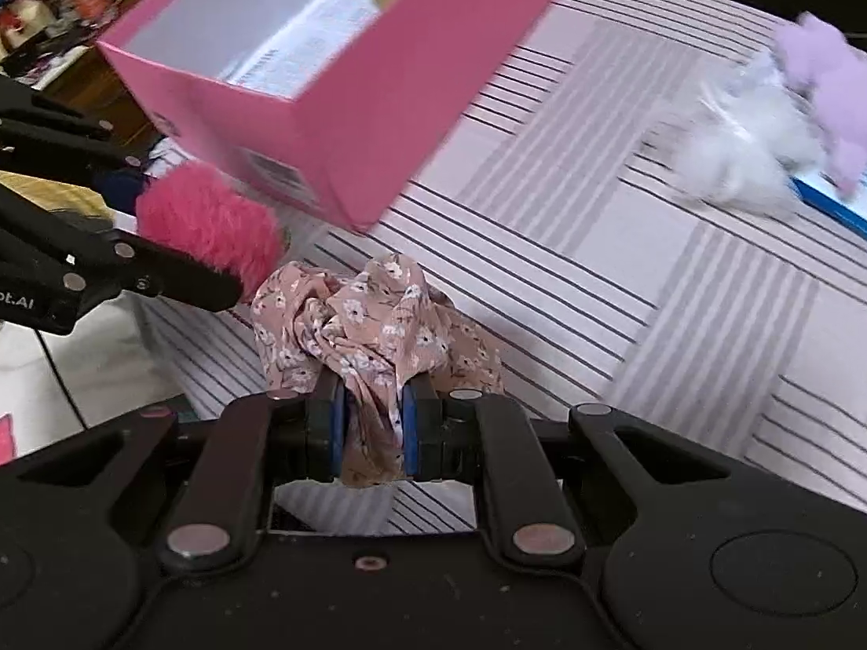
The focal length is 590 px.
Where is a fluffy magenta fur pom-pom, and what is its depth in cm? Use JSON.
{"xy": [189, 210], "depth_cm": 20.6}
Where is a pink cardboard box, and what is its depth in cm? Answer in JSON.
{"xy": [263, 55], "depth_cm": 46.4}
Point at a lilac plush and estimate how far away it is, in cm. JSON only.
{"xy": [857, 129], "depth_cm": 21.7}
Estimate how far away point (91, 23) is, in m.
1.005
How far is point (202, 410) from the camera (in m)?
0.302
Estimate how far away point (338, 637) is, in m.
0.044
